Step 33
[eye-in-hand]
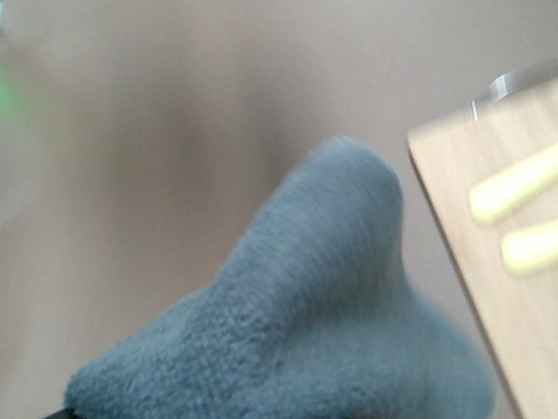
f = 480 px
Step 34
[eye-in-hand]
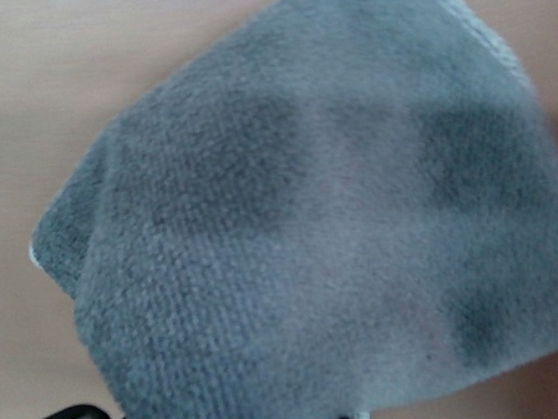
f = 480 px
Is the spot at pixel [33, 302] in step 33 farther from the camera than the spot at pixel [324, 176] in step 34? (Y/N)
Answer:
Y
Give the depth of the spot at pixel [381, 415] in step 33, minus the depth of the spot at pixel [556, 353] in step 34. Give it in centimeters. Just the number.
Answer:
-6.5
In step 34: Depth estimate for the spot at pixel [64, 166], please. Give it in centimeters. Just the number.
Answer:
15.1
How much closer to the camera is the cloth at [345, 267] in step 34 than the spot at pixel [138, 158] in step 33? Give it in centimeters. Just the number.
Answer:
46.1
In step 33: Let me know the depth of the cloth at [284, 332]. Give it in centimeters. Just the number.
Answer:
10.9
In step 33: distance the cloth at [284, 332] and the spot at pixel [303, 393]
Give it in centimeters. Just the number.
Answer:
1.3
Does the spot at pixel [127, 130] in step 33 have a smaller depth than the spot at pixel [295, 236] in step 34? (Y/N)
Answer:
N
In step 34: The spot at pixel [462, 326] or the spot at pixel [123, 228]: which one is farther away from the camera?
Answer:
spot at pixel [462, 326]
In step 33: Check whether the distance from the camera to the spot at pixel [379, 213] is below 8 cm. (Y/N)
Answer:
N
